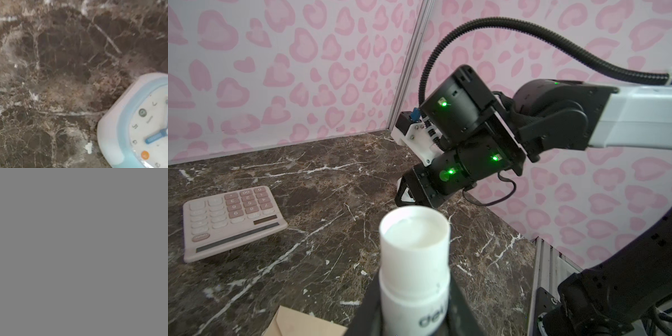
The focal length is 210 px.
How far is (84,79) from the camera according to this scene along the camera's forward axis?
0.814ft

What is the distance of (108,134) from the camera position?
8.48 inches

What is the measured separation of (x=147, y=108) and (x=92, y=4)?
5.01 inches

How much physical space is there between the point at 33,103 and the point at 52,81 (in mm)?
31

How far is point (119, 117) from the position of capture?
8.44 inches

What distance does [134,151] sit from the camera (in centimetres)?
20.8

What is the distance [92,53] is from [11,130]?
12.0cm

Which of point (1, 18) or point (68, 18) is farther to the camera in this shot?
point (68, 18)

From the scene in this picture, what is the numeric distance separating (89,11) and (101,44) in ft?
0.13

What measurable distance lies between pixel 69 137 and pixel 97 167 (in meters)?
0.04

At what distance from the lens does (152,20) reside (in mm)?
294

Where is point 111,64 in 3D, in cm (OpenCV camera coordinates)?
(2.6, -1.8, 26.4)

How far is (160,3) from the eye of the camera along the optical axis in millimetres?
303

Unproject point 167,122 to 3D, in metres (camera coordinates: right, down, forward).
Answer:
(0.070, 0.035, 0.228)

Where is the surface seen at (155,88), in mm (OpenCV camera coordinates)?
(59, 6, 230)

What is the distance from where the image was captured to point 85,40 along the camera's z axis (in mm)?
259

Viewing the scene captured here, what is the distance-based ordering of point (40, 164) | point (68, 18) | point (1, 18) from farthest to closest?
1. point (68, 18)
2. point (1, 18)
3. point (40, 164)

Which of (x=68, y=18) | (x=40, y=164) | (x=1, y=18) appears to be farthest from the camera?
(x=68, y=18)

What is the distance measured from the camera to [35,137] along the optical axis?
0.21m

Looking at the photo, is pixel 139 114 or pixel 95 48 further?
pixel 95 48

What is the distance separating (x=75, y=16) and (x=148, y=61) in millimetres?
94

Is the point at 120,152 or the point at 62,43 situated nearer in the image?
the point at 120,152

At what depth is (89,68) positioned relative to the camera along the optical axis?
9.96 inches
